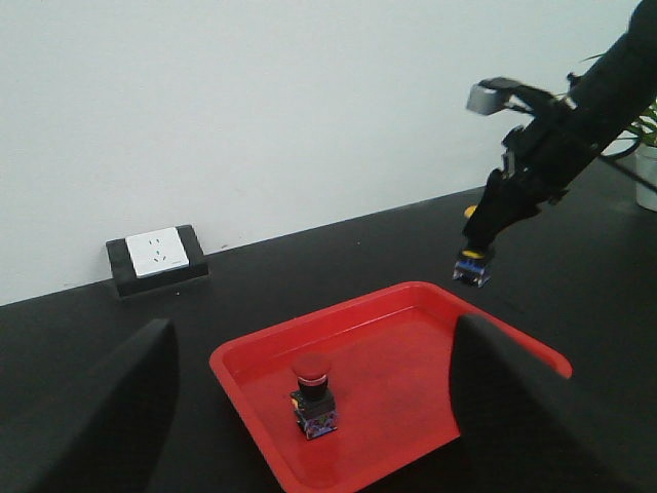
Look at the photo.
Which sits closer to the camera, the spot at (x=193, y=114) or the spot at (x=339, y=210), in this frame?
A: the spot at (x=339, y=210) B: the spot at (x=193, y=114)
B

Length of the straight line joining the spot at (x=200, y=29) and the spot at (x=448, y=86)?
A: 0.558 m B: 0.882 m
A

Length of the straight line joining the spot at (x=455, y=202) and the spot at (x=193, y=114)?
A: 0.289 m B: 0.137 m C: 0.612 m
C

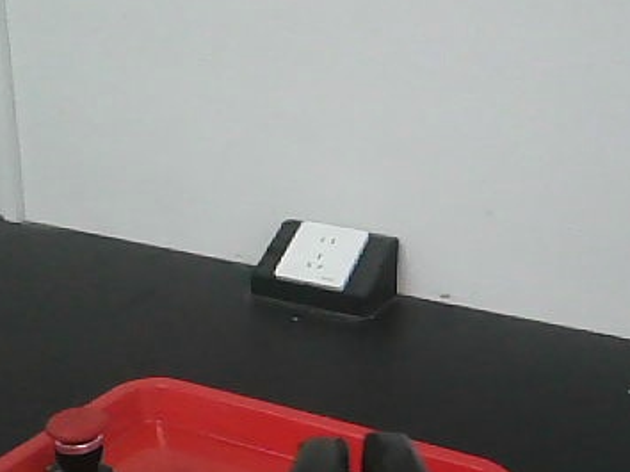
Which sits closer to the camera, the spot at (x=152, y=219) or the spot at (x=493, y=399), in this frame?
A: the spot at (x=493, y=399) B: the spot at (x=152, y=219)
A

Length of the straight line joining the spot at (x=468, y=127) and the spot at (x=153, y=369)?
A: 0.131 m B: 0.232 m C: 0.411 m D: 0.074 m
C

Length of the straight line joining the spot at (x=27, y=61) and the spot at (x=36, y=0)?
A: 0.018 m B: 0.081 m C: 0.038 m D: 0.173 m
B

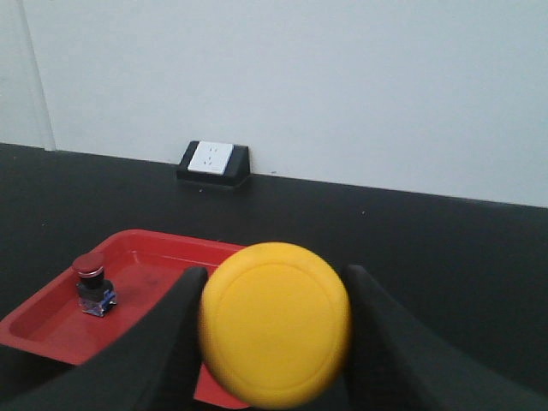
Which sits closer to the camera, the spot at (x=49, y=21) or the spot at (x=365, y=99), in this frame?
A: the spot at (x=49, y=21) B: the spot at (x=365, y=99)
B

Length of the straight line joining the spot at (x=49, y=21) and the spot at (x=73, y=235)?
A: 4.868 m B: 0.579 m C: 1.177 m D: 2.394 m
B

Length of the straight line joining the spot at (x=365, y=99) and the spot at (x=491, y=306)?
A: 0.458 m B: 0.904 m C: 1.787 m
A

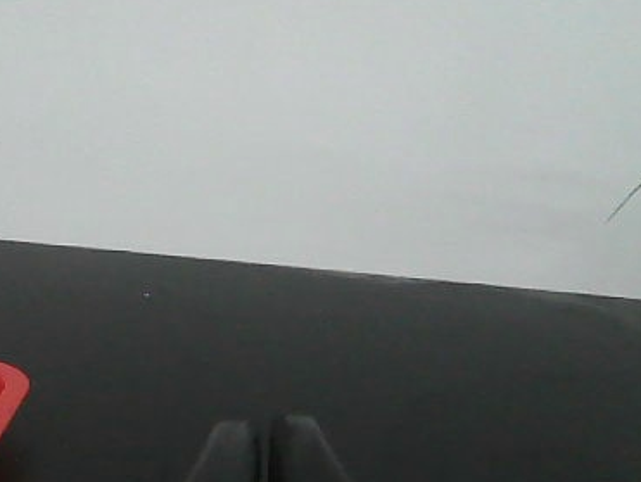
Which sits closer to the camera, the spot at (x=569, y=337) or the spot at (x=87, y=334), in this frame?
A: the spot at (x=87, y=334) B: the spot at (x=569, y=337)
A

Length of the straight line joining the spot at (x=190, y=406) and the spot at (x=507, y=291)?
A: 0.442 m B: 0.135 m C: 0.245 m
A

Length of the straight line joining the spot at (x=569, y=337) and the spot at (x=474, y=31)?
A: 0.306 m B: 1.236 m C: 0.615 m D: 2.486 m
A

